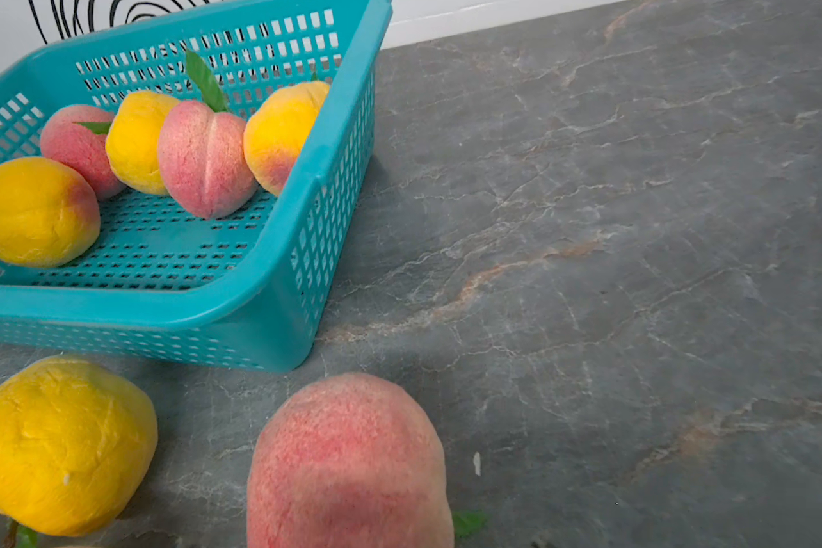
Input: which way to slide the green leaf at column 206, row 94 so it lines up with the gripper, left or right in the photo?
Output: right
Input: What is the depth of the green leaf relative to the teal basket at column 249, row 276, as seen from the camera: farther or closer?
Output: farther
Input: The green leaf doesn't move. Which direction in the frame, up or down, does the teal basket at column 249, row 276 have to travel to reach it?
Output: up
